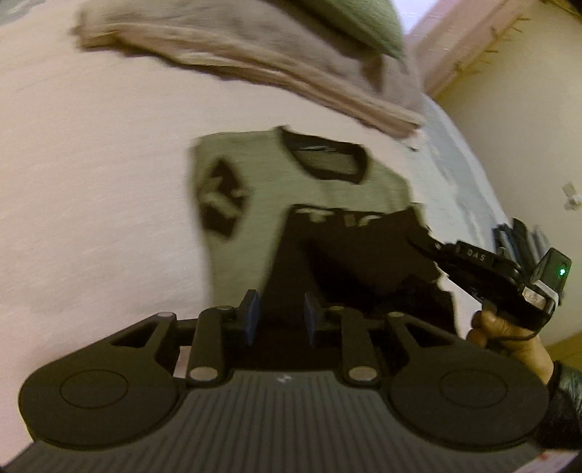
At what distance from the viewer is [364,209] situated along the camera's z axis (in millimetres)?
347

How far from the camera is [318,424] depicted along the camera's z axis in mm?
46

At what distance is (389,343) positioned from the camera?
8.2 centimetres

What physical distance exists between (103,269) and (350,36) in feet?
1.61

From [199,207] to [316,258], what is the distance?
12.1 cm

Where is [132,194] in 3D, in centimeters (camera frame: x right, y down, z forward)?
(-13.6, -4.0, 20.1)

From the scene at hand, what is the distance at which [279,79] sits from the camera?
14.83 inches

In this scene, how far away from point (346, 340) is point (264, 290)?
0.15 meters

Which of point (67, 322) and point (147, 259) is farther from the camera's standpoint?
point (147, 259)

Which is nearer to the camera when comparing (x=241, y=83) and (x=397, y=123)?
(x=241, y=83)

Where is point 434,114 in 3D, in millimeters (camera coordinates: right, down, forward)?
(607, -531, 918)

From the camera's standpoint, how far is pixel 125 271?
0.565ft

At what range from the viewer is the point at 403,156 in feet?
1.75

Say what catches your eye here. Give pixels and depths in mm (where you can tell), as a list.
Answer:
- pinkish bed sheet (91,182): 182 mm
- grey-green T-shirt (327,189): 329 mm
- cream wall (527,109)

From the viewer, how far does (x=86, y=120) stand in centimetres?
19.9

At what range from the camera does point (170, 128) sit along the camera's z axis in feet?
0.83

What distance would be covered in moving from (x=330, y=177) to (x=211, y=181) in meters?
0.16

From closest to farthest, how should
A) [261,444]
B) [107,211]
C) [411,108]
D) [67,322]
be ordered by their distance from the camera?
[261,444]
[67,322]
[107,211]
[411,108]
